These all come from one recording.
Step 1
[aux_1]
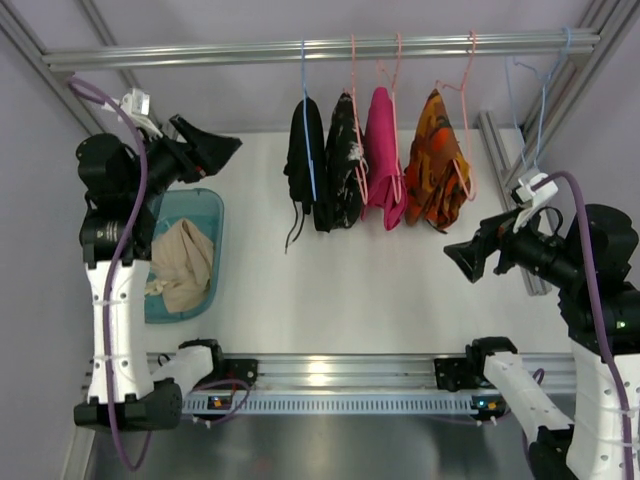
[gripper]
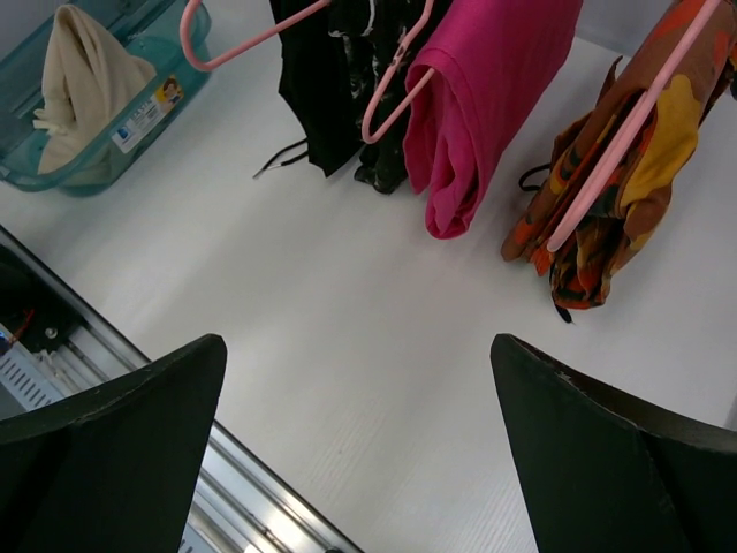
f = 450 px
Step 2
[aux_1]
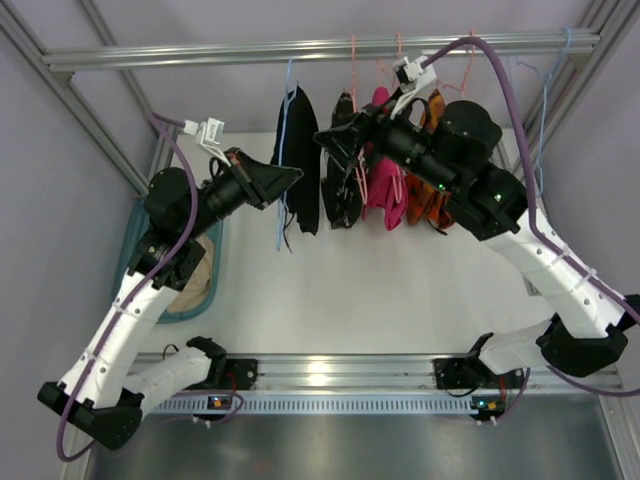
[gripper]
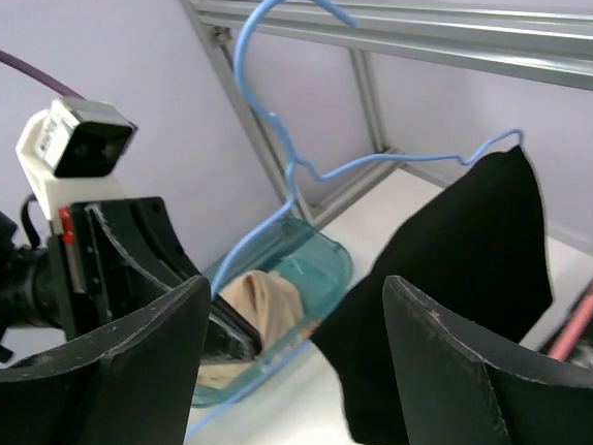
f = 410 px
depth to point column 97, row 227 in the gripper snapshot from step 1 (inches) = 24.5
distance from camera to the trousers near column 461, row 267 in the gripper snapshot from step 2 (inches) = 13.1
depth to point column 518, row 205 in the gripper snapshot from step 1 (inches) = 21.7
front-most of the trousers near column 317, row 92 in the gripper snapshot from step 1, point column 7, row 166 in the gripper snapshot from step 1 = trousers near column 317, row 92 in the gripper snapshot from step 1
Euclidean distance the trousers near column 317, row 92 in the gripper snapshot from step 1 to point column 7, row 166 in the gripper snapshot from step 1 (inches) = 20.9
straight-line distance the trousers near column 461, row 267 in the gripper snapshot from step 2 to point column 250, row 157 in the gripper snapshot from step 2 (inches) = 20.2
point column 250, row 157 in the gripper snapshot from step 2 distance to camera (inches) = 30.1
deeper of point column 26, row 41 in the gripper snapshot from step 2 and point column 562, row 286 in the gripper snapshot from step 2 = point column 562, row 286 in the gripper snapshot from step 2
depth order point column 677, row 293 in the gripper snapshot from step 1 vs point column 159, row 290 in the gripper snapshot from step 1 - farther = point column 159, row 290 in the gripper snapshot from step 1
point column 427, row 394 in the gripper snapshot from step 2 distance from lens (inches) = 3.9
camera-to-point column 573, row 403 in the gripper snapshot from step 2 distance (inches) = 1.8
